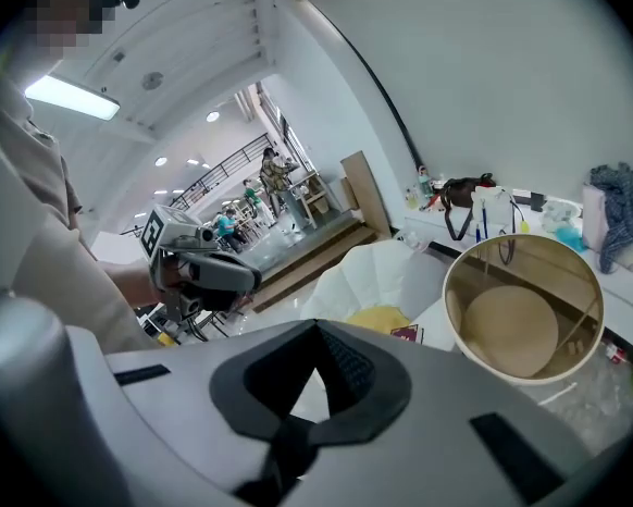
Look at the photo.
(1) Tell me if the spot at (307,262) is nearer to the camera than 100 cm. Reply YES or NO.
Solution: NO
(2) When you look at this picture and think about how far things are from the camera, which would you say is nearer, the spot at (347,288) or the spot at (172,287)?
Solution: The spot at (172,287)
(3) If you measured straight from the spot at (350,281) to the spot at (427,284) with a ruler, what would you get?
Solution: 48.7 cm
